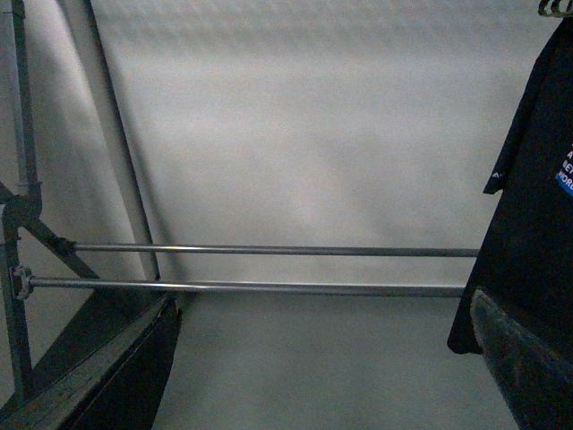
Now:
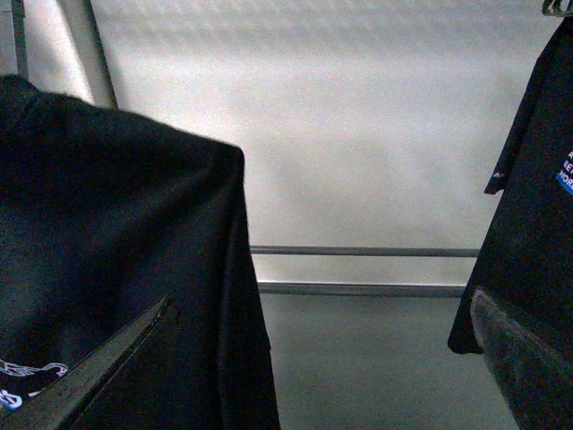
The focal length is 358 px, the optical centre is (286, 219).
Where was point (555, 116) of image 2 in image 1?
[554, 115]
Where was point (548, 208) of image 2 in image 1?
[547, 208]
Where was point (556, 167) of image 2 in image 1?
[555, 167]
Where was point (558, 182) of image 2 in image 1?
[557, 182]
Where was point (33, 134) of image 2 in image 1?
moved
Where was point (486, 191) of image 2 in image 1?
[485, 191]
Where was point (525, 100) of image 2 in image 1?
[524, 100]
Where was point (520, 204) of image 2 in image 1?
[519, 204]
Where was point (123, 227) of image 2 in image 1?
moved
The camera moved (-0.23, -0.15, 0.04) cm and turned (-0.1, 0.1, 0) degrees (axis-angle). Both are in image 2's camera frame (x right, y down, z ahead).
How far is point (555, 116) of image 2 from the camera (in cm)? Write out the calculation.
Match in image 1: (554, 115)
Lens distortion: small
Corrected for the turn = (554, 115) rotated by (0.1, -0.1, 0) degrees = (553, 114)
Parallax in x = 553 - 555 = -2 px, too small to triangulate
Depth ≈ 58.9 cm
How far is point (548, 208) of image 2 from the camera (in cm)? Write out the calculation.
Match in image 1: (547, 208)
Lens distortion: small
Corrected for the turn = (547, 208) rotated by (0.1, -0.1, 0) degrees = (546, 207)
Parallax in x = 546 - 548 = -2 px, too small to triangulate
Depth ≈ 63.8 cm
